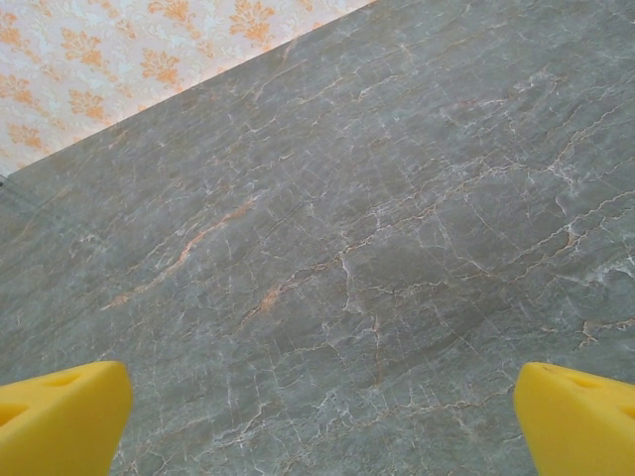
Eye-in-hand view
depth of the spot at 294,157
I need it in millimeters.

Depth: 352 mm.

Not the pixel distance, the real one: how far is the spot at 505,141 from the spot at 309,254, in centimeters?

About 15.9 cm, straight-line.

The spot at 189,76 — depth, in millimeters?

Around 521 mm.

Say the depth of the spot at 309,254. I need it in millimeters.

Around 288 mm.

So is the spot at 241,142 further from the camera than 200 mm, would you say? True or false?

true

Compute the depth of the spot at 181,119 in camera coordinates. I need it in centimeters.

The camera is 48.7 cm from the spot at 181,119.

